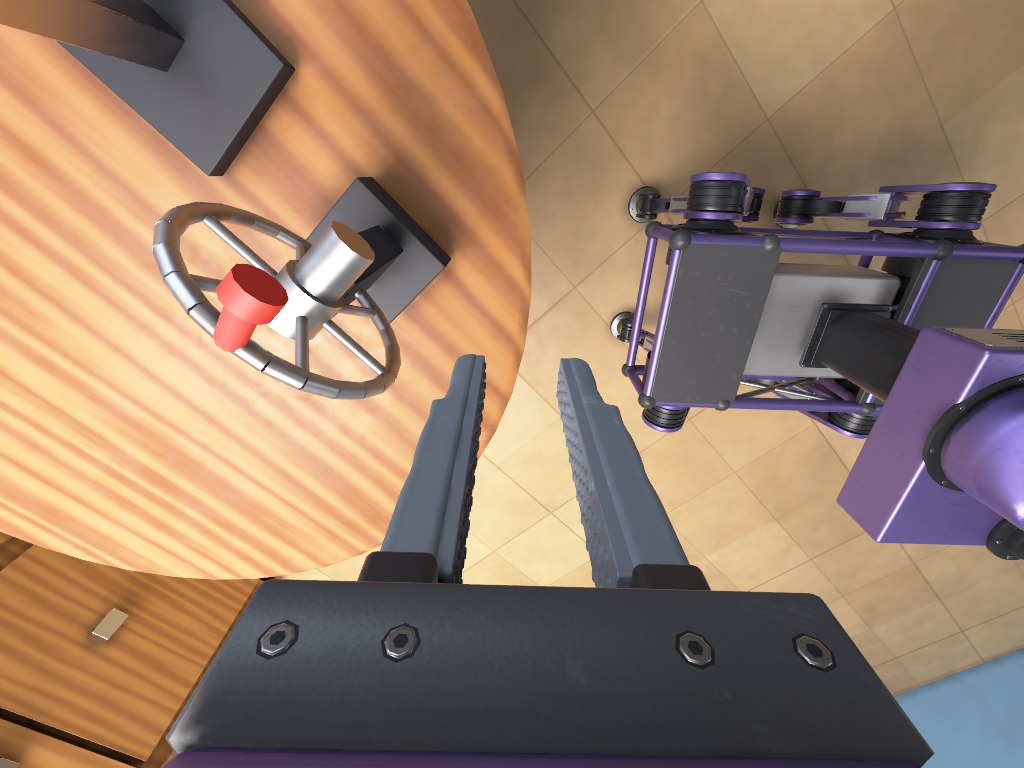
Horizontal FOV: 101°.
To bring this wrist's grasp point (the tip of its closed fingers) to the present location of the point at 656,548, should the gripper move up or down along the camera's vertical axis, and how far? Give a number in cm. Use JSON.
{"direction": "down", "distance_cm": 3.5}

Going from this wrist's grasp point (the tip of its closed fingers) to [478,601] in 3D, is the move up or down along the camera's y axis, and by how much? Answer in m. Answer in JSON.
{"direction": "down", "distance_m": 0.033}

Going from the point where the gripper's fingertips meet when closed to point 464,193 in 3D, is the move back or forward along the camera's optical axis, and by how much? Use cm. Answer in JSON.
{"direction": "forward", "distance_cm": 30.3}

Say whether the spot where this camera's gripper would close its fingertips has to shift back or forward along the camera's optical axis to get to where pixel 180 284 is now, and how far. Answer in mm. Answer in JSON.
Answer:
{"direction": "forward", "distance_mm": 48}

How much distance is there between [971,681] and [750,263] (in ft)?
9.616

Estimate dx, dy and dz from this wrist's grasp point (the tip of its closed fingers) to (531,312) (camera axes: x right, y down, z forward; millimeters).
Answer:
(57, -220, 1143)

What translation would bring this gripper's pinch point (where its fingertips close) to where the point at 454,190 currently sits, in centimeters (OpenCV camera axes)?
(-6.8, -21.3, 30.1)

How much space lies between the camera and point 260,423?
1.993 feet

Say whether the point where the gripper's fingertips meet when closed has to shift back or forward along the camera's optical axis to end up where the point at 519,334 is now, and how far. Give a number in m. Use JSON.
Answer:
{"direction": "forward", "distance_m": 0.382}

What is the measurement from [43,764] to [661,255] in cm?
212.4

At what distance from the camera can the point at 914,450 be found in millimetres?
496

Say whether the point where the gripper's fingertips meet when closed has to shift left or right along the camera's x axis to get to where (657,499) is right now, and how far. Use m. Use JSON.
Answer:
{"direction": "right", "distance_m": 0.028}

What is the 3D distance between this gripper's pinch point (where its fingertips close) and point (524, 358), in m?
1.216

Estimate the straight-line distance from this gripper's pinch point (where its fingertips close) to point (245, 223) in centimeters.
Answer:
26.5

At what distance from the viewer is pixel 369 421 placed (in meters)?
0.606

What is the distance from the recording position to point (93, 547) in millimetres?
720

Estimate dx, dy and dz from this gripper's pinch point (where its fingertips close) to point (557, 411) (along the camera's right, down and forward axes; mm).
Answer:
(155, 100, 1304)

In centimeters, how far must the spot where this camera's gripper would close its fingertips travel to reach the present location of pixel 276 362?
14.9

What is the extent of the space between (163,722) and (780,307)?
2.019 m

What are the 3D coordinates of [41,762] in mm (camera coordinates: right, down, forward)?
(-1200, 965, 1072)
